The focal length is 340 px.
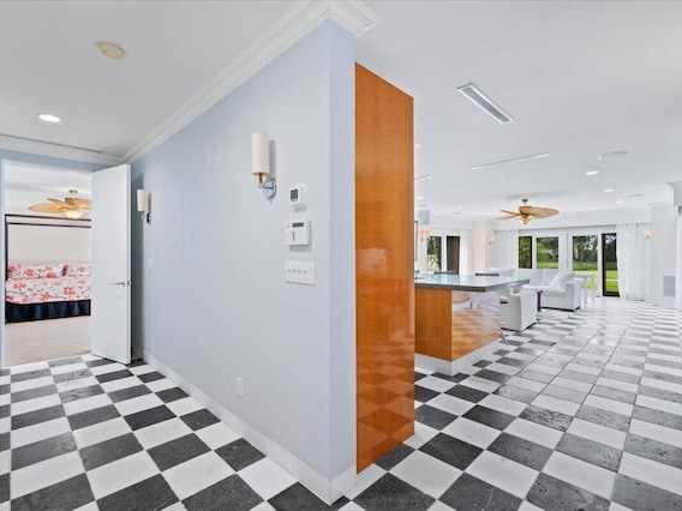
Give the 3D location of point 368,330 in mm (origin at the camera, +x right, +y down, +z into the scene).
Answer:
(156, 438, 2010)

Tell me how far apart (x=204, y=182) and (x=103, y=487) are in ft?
6.83

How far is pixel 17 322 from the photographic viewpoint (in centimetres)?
640

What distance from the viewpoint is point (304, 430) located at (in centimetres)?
188

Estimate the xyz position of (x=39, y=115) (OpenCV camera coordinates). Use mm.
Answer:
(-2815, -1303, 3178)

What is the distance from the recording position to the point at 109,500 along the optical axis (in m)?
1.73

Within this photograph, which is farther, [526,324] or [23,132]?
[526,324]

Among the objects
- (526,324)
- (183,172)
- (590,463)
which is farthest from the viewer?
(526,324)

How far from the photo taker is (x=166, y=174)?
3444 mm

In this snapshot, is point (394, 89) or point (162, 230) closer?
point (394, 89)

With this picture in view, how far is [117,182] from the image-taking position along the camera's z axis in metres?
4.01

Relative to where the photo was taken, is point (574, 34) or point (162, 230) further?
point (162, 230)

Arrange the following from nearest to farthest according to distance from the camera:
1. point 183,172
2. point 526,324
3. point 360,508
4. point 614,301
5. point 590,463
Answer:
point 360,508
point 590,463
point 183,172
point 526,324
point 614,301

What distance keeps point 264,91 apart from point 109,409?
8.90 ft

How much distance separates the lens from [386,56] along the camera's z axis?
233cm

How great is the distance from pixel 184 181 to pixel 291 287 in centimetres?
185

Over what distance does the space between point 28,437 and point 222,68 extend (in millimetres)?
2868

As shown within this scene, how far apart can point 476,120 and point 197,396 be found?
11.9 feet

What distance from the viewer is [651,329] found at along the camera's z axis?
5791 mm

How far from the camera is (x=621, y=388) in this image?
3.20 meters

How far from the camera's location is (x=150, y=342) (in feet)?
12.4

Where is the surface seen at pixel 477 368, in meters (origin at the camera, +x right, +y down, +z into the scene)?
(1.47, 1.23, 3.75)

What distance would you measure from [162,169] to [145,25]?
1.80 metres
